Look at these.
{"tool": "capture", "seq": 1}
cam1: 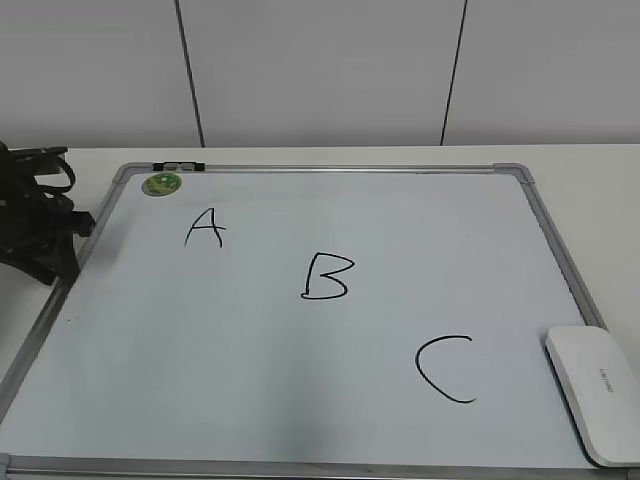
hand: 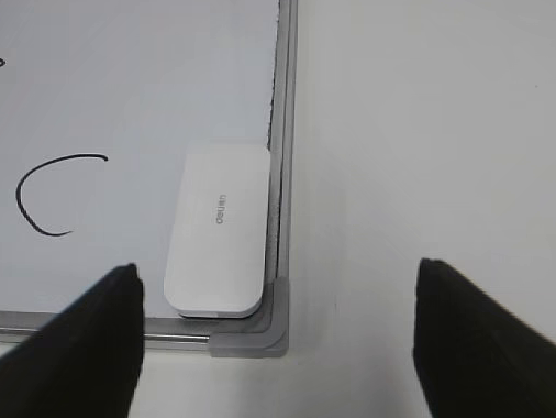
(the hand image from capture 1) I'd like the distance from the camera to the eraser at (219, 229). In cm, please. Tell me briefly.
37 cm.
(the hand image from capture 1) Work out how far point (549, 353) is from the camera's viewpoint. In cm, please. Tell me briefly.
It's roughly 8 cm from the lens.
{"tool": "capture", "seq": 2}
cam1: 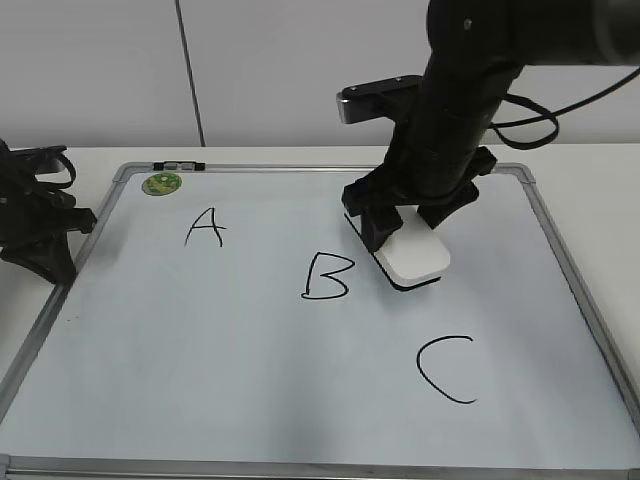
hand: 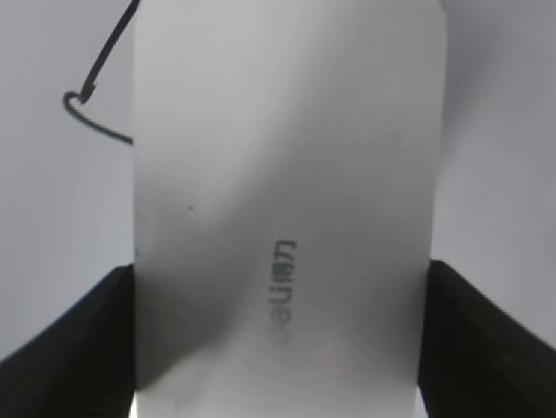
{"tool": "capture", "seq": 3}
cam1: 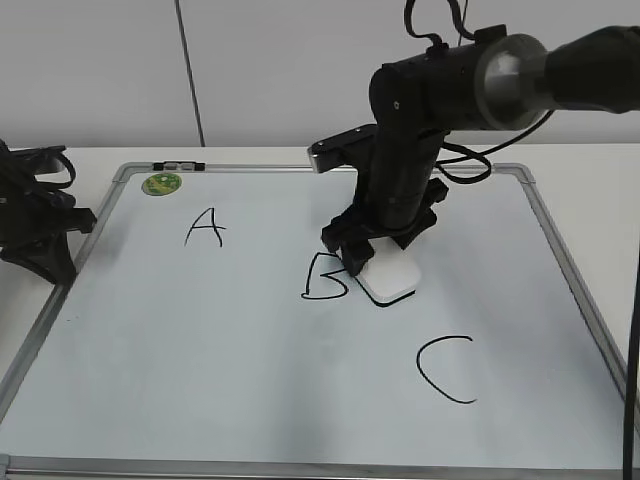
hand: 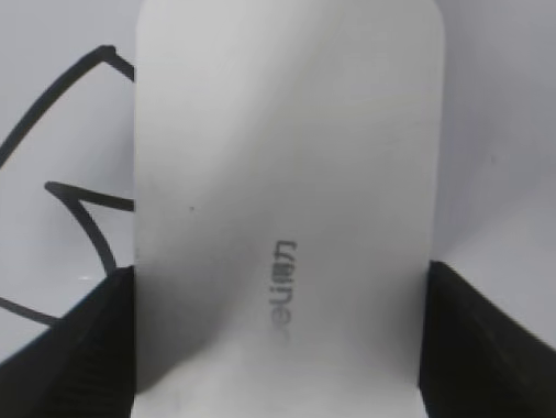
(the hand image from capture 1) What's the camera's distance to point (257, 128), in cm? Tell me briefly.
43 cm.
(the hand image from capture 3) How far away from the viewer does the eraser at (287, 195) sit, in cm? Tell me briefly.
Somewhere near 11 cm.
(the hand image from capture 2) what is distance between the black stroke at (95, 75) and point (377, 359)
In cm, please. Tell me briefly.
Estimated: 17 cm.
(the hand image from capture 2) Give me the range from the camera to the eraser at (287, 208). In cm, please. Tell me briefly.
Its depth is about 11 cm.
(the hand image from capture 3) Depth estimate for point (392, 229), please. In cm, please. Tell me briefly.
Point (392, 229) sits about 11 cm away.
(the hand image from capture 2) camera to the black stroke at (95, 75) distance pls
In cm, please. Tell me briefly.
Approximately 23 cm.
